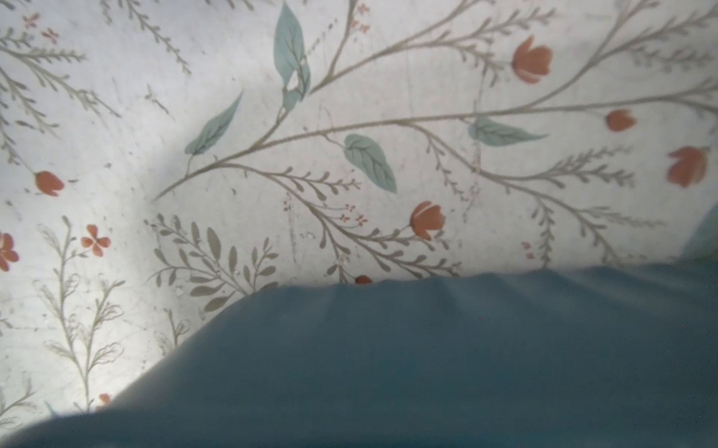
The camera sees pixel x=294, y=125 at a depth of 86 mm.
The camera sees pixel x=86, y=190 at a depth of 98 mm.
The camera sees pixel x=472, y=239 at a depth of 87 mm.
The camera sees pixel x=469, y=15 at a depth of 76 mm.
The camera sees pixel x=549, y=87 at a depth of 77 mm.
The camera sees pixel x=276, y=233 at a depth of 93 mm.
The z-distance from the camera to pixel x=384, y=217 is 88 mm.
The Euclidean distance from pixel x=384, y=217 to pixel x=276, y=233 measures 40 mm.
